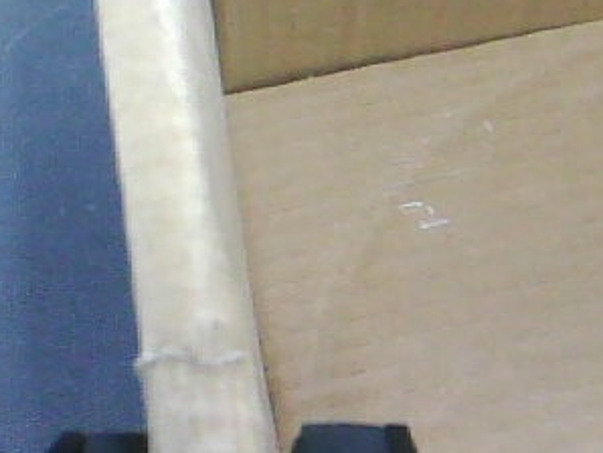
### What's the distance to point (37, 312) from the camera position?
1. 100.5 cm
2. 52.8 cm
2

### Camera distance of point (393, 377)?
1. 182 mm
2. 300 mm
2

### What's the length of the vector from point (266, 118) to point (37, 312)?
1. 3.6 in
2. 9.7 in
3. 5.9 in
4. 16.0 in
2

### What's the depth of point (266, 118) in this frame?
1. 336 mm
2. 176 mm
1

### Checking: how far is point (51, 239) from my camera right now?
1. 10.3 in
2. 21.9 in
2

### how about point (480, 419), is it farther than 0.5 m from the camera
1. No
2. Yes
1

